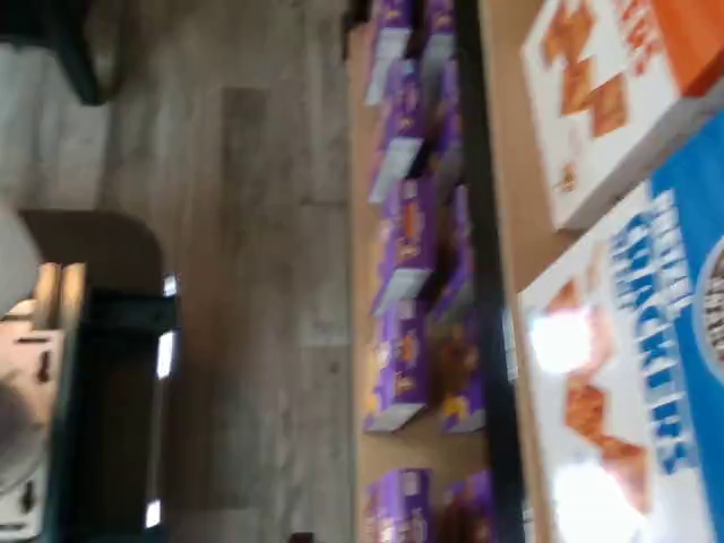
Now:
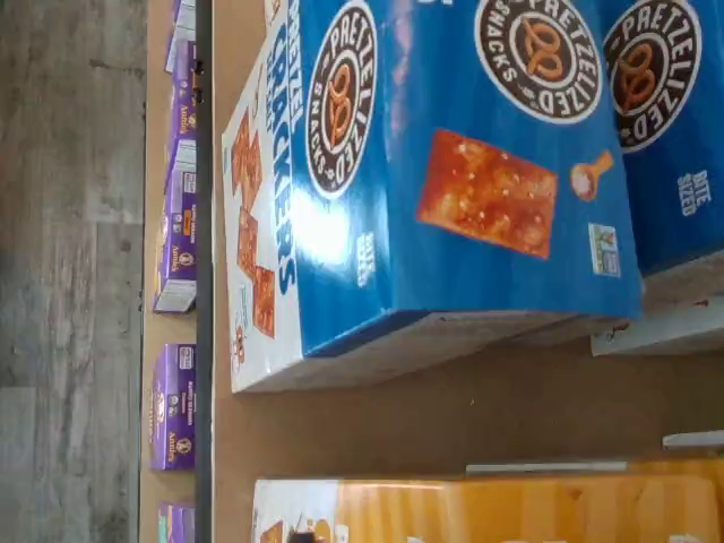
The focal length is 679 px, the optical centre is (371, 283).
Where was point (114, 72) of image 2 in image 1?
[321, 210]
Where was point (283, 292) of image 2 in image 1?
[667, 472]
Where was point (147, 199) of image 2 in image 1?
[355, 324]
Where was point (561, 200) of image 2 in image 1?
out of view
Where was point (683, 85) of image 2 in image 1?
out of view
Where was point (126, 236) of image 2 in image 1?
[334, 359]
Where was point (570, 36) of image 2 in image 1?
out of view
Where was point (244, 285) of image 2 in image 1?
[581, 450]
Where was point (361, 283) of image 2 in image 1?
out of view
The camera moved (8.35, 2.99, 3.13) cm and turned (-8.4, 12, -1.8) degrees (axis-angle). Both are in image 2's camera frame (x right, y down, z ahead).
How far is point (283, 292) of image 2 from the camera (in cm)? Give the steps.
Match in image 1: (667, 472)
Lens distortion: small
Without the rotation = (667, 472) rotated by (8.4, -12, 1.8) degrees = (500, 366)
Disparity in x = 500 - 283 = 217 px
Pixels from centre = 500 - 371 = 129 px
Depth = (focal length · move right - pixels from centre · move ahead) / disparity = (679 · 8.35 - 129 · 3.13) / 217 = (5669.65 - 403.77) / 217 = 5265.88 / 217 = 24.3 cm
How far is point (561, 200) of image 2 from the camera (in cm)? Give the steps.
Match in image 1: out of view, so can't triangulate
Depth ≈ 17.0 cm
